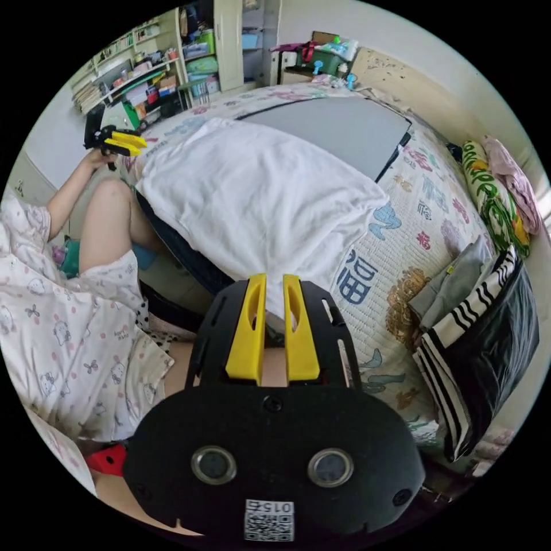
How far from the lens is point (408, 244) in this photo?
55.6 cm

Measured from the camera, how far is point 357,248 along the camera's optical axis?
0.53m

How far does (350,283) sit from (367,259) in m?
0.12

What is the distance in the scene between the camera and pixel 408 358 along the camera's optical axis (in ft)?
1.47

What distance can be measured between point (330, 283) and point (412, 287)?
1.248ft

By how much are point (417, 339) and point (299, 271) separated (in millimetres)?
531

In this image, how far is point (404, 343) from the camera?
0.46 meters

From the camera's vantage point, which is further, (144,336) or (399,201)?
(399,201)

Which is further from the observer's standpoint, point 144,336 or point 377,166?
point 377,166

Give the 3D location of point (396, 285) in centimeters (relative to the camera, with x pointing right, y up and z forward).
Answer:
(45.4, -1.6, 51.0)

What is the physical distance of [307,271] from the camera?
1.524 feet

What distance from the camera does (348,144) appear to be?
65.6cm

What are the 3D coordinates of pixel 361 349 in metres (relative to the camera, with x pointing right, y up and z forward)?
(0.277, -0.222, 0.456)

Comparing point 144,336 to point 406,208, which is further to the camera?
point 406,208

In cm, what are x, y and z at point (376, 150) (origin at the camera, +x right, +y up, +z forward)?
(60.0, 77.6, 66.8)

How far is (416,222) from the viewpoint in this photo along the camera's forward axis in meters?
0.59

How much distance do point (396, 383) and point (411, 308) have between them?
288mm

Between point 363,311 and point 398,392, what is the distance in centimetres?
38.0

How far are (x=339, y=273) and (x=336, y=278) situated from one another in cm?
1.9

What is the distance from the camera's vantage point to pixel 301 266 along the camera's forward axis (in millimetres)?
462

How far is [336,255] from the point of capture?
0.49 m
